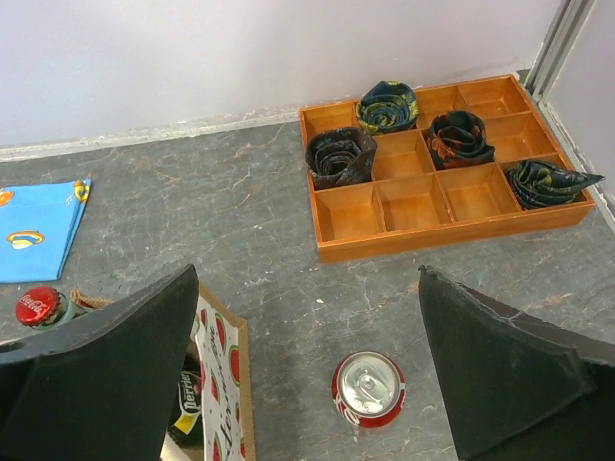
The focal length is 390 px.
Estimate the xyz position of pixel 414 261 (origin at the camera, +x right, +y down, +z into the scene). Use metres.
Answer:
(0.141, 0.041, 0.509)

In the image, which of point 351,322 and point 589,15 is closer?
point 351,322

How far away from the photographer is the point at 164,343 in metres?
0.117

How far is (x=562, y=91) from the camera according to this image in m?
0.637

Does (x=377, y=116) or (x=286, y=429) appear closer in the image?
(x=286, y=429)

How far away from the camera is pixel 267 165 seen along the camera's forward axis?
62.9 cm

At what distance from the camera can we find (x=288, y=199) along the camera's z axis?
1.927 ft

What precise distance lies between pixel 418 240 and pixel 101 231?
0.468 m

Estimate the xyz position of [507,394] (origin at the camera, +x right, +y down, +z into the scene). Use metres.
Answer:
(0.042, 0.035, 0.080)

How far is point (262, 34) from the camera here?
55.6cm

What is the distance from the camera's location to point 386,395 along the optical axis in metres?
0.321

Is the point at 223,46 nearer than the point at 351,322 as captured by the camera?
No

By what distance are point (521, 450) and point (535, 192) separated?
18.63 inches

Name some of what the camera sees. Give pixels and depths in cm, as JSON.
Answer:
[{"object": "orange compartment tray", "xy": [407, 201], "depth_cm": 55.7}]

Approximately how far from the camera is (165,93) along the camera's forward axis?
625mm

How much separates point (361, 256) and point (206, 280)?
212 mm

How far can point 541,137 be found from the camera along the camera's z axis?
549 millimetres

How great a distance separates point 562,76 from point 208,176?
1.975 ft
